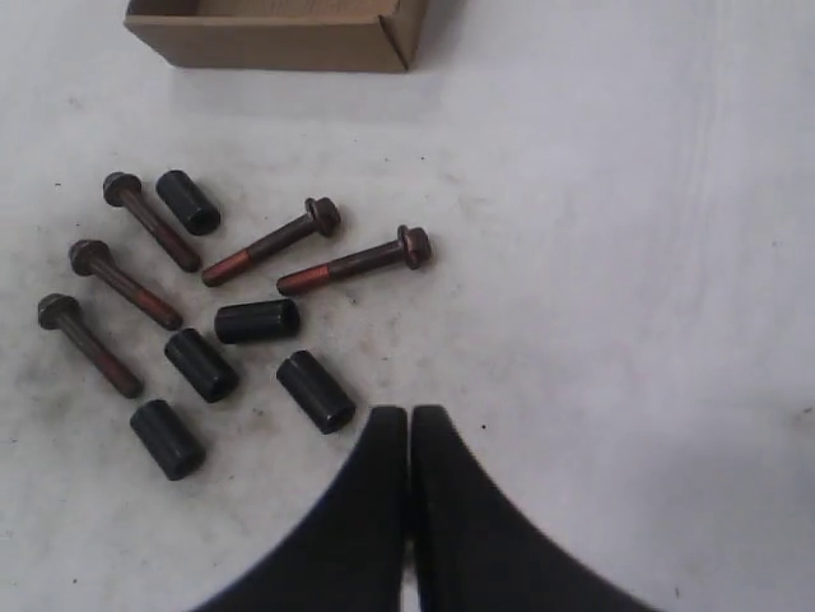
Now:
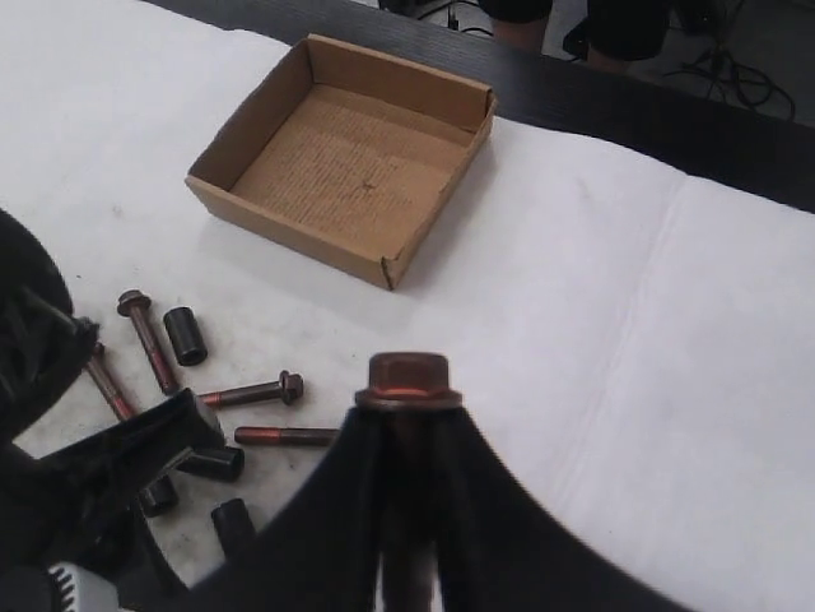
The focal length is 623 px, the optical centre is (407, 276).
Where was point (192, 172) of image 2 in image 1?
[131, 12]
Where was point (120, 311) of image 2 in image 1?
[110, 201]
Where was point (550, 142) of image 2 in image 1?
out of view
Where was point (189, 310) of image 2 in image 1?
[181, 173]
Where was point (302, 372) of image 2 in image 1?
[331, 196]
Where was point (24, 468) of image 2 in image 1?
moved
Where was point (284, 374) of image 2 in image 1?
[310, 201]
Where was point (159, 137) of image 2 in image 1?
[93, 8]
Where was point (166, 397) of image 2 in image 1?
[189, 274]
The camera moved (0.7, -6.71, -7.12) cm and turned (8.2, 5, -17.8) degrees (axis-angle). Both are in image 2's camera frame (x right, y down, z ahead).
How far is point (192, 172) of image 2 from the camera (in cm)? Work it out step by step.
Same point in image 1: (131, 12)
Lens distortion: small
With the camera's turn undone = (131, 12) rotated by (-8.2, -5, 17.8) degrees = (163, 26)
Parallax in y = 26 − 172 = -146 px
Pixels from centre = 26 − 276 = -250 px
Depth = (focal length × move down − pixels from centre × move ahead) ÷ parallax = (623 × (-6.71) − (-250) × (-7.12)) ÷ (-146) = (-4180.33 − 1780) ÷ (-146) = -5960.33 ÷ (-146) = 40.8 cm
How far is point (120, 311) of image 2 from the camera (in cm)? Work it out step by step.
Same point in image 1: (110, 201)
Lens distortion: small
With the camera's turn undone = (110, 201) rotated by (-8.2, -5, 17.8) degrees = (72, 190)
Parallax in y = 190 − 311 = -121 px
Pixels from centre = 190 − 276 = -86 px
Depth = (focal length × move down − pixels from centre × move ahead) ÷ parallax = (623 × (-6.71) − (-86) × (-7.12)) ÷ (-121) = (-4180.33 − 612.32) ÷ (-121) = -4792.65 ÷ (-121) = 39.6 cm
